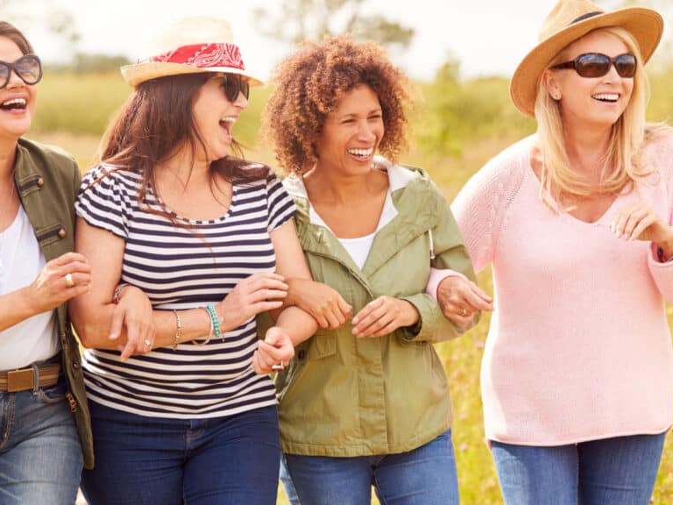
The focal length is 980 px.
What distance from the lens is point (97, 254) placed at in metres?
3.16

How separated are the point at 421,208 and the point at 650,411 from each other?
110cm

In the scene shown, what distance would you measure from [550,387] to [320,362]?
851mm

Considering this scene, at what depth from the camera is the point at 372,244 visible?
11.5 feet

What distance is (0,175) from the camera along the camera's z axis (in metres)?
3.16

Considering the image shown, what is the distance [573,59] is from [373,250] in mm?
1055

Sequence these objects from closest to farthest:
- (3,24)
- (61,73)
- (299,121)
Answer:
1. (3,24)
2. (299,121)
3. (61,73)

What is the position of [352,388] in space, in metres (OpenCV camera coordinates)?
(0.06, 0.48, 3.44)

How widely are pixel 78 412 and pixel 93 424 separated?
0.46ft

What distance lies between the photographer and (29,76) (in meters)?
3.09

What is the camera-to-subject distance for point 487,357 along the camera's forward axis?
3775mm

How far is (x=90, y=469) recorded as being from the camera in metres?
3.28

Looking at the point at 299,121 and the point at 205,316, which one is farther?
the point at 299,121

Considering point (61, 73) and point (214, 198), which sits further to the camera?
point (61, 73)

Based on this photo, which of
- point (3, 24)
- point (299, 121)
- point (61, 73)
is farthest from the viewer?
point (61, 73)

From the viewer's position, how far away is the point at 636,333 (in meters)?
3.55

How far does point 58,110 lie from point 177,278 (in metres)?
30.8

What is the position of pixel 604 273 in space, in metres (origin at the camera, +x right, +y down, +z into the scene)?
(0.96, 0.07, 3.54)

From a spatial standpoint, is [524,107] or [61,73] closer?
[524,107]

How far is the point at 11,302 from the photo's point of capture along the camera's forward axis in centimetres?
287

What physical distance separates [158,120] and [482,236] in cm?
128

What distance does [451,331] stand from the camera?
350cm

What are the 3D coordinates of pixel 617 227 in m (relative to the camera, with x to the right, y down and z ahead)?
(0.93, -0.08, 3.25)
